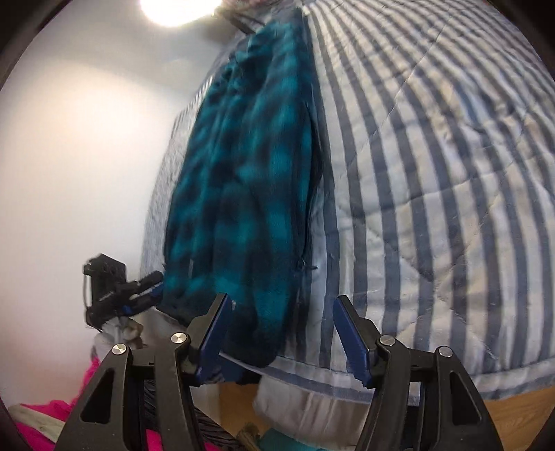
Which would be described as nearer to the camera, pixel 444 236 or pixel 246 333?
pixel 444 236

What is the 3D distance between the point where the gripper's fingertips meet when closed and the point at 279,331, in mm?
41

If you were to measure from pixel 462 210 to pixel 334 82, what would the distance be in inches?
7.80

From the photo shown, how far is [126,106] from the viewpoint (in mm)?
568

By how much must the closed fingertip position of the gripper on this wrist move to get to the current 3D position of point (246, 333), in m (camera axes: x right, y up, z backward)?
(-0.028, -0.045, -0.039)

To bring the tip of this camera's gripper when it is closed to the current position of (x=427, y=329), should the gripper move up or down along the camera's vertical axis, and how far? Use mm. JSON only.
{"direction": "down", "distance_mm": 27}

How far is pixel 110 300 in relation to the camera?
257mm

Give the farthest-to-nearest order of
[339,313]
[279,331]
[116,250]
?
[116,250]
[279,331]
[339,313]

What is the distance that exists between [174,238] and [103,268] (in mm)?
146

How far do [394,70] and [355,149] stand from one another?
0.114 meters

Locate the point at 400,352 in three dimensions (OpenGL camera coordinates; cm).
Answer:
(4.4, -4.1, -6.0)

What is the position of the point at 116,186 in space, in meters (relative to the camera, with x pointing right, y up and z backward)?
(-0.544, 0.172, -0.554)

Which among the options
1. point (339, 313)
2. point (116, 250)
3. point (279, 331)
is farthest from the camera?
point (116, 250)

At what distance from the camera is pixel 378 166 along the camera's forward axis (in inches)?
6.26

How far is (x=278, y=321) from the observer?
0.503ft

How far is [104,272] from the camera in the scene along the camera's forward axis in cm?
26.7

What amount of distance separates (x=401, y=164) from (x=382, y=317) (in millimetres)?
121

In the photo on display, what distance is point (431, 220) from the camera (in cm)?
12.8

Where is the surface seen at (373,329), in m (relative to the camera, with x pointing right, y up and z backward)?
(0.040, -0.038, -0.078)

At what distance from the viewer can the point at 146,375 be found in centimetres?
5.3

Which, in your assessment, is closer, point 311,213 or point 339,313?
point 339,313

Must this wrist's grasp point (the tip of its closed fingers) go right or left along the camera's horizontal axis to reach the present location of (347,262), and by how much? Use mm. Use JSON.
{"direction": "right", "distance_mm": 55}

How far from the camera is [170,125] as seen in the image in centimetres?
72.7

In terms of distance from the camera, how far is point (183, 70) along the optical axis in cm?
76.7

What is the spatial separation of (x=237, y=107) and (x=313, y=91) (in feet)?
0.387

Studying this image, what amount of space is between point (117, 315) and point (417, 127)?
18.20 inches
